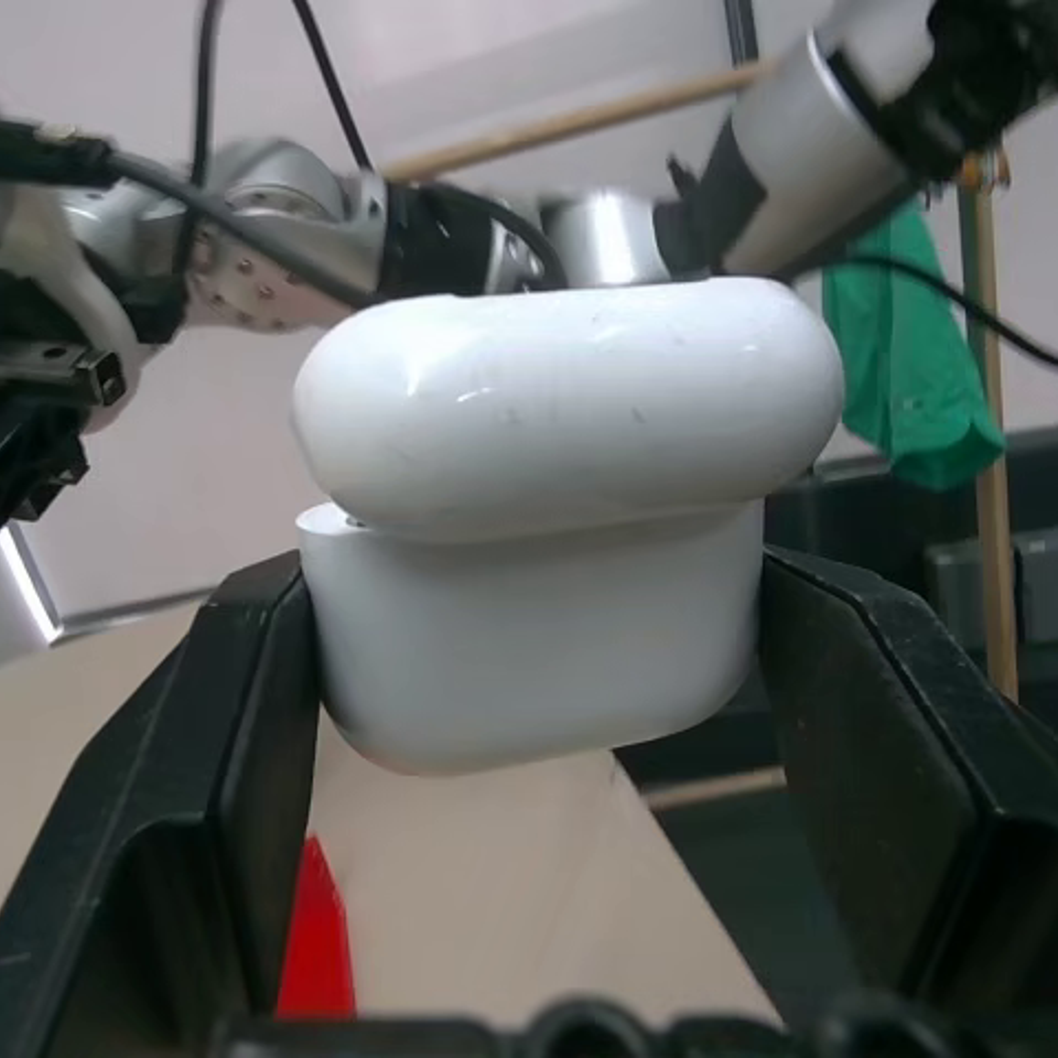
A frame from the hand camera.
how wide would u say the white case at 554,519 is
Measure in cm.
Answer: 4.7 cm.
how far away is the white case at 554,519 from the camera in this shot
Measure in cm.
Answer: 7.7 cm.
